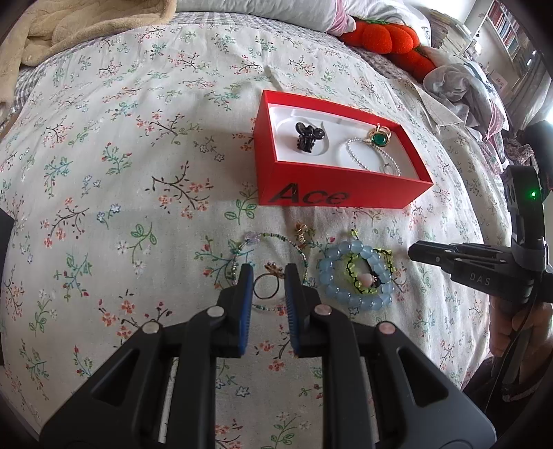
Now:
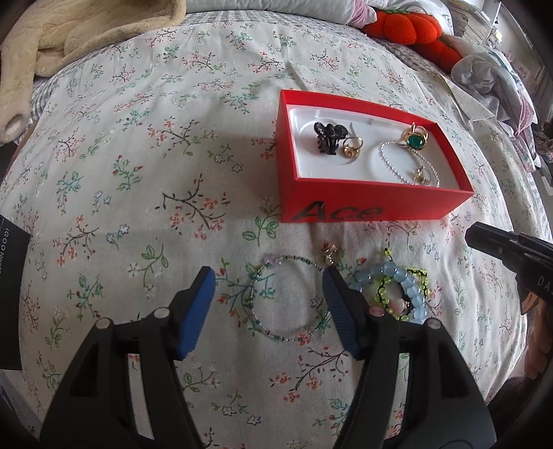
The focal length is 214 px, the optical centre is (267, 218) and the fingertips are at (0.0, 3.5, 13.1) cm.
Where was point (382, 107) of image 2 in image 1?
[351, 109]
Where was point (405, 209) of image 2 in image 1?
[369, 196]
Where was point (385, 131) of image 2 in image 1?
[353, 130]
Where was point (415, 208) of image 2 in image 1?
[378, 195]
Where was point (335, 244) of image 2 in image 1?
[306, 224]
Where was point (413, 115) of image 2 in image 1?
[380, 117]
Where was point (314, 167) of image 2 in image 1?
[289, 157]
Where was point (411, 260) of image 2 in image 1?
[376, 242]
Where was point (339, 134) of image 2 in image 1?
[317, 135]
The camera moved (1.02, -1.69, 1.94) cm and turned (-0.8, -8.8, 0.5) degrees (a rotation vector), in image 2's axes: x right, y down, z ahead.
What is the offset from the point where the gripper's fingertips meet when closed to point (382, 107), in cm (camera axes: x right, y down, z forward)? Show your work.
In image 1: (351, 109)
Lens distortion: too large to triangulate
Depth ≈ 15.6 cm
Right of the camera ≈ 10.6 cm
Down from the camera ≈ -10.2 cm
From the fingertips = (right, down, depth) - fingertips = (10.6, -10.2, 15.6) - (0.0, 3.5, 13.1) = (10.6, -13.7, 2.5) cm
Between the fingers? no
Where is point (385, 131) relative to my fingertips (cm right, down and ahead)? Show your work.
In image 1: (353, 130)
Lens distortion: too large to triangulate
Depth ≈ 16.7 cm
Right of the camera ≈ 11.2 cm
Down from the camera ≈ -8.1 cm
From the fingertips = (right, down, depth) - fingertips = (11.2, -8.1, 16.7) - (0.0, 3.5, 13.1) = (11.2, -11.6, 3.6) cm
Between the fingers? no
